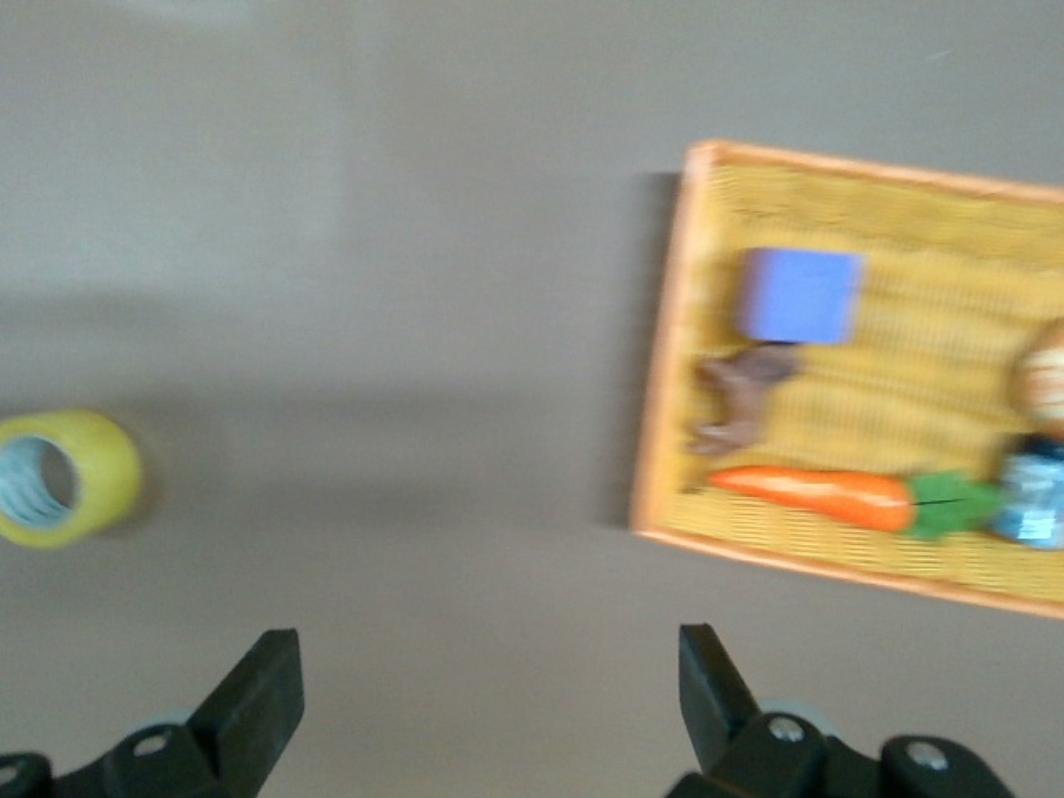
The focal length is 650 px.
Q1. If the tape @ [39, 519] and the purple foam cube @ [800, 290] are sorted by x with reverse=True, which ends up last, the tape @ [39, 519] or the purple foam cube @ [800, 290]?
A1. the tape

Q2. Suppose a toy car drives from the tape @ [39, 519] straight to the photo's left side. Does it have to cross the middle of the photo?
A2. no

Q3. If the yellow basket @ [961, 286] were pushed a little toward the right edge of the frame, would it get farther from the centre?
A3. yes

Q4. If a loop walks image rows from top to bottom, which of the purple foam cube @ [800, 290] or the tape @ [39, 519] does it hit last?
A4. the tape

